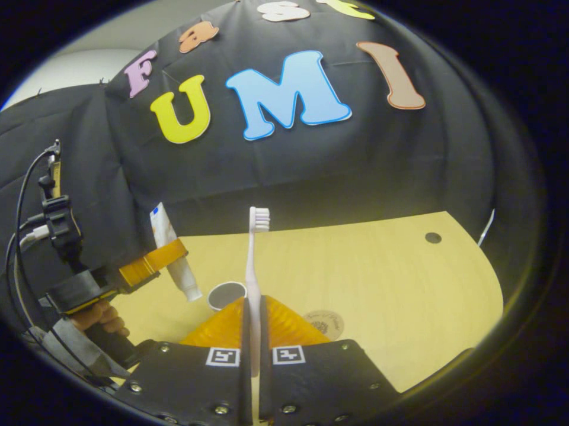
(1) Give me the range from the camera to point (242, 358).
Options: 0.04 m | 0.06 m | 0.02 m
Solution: 0.06 m
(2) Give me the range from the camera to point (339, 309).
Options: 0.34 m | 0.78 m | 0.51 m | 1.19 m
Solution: 0.34 m
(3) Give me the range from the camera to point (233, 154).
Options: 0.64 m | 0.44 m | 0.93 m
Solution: 0.64 m
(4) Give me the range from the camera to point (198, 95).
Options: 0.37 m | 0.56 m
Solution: 0.56 m
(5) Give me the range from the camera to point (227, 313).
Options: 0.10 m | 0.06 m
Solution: 0.10 m
